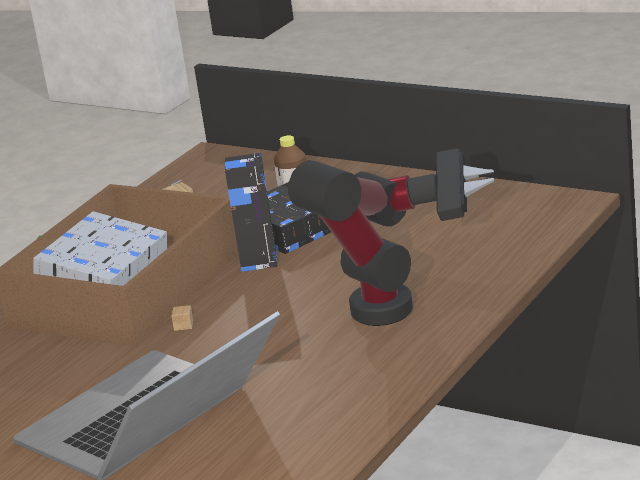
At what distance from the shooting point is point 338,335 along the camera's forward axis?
3.107 metres

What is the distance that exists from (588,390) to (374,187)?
87.9 cm

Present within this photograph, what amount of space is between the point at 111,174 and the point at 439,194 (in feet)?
8.083

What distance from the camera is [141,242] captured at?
332.4 centimetres

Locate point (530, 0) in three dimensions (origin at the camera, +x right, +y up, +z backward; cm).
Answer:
(78.9, 89.8, -644.2)

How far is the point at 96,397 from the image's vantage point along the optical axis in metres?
2.992

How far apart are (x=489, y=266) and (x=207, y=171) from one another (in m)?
0.847

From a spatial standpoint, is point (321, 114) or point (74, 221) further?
point (321, 114)

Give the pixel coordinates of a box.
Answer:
(101, 250)

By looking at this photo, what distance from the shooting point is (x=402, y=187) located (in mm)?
3290

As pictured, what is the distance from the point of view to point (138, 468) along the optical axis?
2.793 m

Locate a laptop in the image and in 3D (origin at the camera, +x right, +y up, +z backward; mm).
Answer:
[149,418], at (-270, -282, -2718)

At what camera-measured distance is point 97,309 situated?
3167mm

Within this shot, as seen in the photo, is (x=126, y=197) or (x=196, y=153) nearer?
(x=126, y=197)

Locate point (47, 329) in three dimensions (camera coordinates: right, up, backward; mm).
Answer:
(-516, -169, -3252)

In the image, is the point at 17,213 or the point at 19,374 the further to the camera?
the point at 17,213

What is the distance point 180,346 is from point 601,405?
43.49 inches

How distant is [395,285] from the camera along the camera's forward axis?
3.103m

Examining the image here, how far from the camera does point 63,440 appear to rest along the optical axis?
113.29 inches
